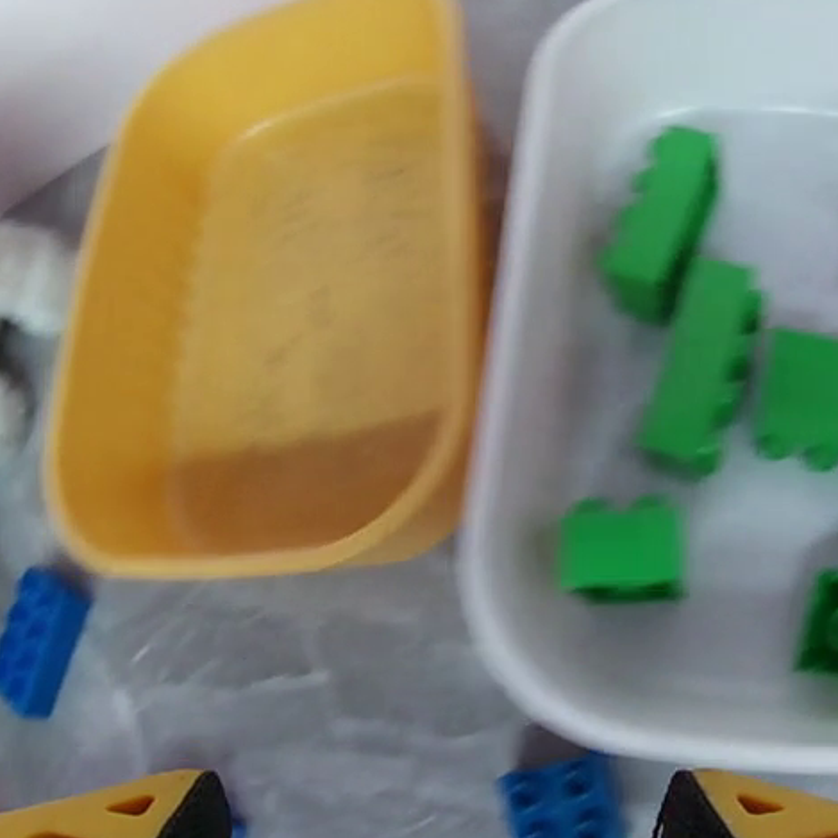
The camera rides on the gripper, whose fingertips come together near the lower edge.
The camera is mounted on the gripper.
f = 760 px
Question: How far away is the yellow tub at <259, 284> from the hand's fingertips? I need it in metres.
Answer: roughly 0.267 m

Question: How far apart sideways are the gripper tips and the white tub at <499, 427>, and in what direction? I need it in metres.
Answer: right 0.014 m

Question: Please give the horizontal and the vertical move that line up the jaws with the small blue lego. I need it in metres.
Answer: right 0.034 m, down 0.102 m

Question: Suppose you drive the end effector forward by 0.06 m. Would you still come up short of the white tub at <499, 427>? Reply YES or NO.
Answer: YES

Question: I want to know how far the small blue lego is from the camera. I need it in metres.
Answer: roughly 0.198 m

